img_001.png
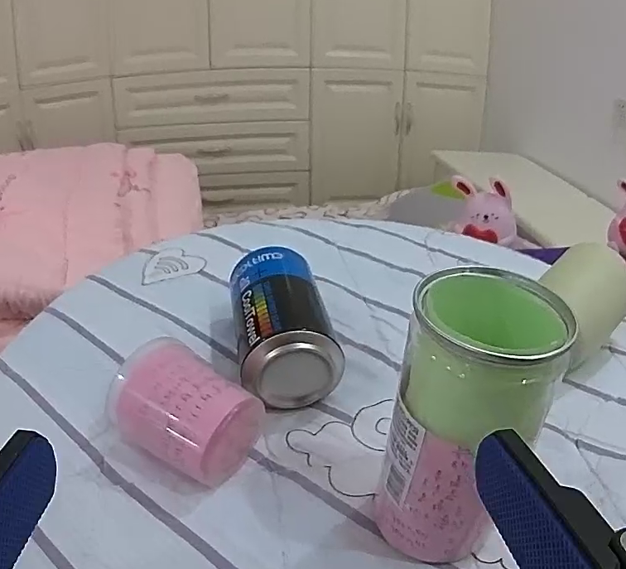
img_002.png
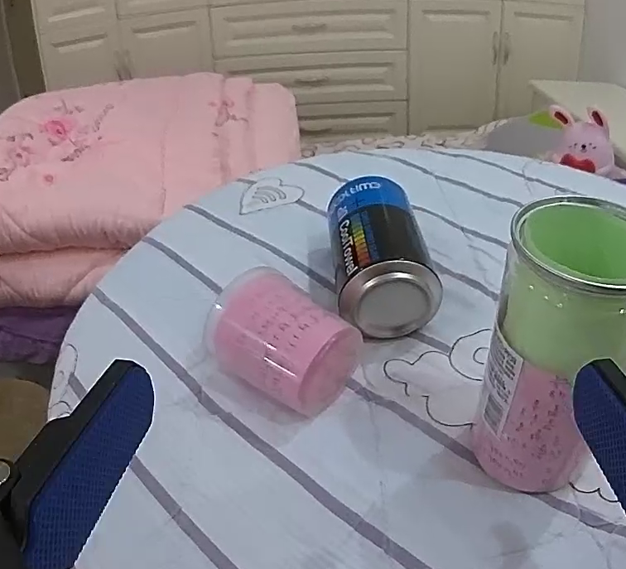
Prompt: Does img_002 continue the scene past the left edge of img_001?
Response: yes

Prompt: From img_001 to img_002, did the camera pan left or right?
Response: left

